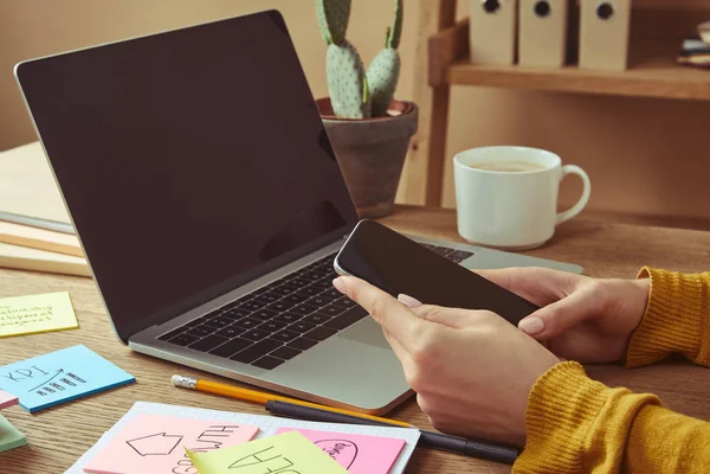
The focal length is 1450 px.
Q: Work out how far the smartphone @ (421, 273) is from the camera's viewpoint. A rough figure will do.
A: 99 cm
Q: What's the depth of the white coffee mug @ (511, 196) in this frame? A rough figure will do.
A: 123 cm
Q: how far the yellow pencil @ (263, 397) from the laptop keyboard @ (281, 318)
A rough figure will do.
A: 11 cm
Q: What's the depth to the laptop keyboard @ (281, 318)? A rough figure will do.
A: 105 cm
